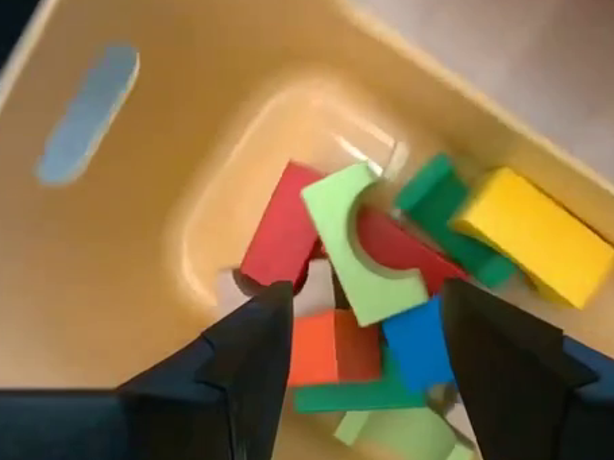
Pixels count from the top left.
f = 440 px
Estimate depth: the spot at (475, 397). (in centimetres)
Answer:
8.8 centimetres.
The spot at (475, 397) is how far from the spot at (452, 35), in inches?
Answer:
7.3 inches.
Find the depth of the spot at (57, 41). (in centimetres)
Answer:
13.8 centimetres.
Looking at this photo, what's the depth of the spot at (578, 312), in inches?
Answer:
7.9 inches.
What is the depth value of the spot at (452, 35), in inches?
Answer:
8.4 inches.
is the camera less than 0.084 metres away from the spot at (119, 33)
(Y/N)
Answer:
N.
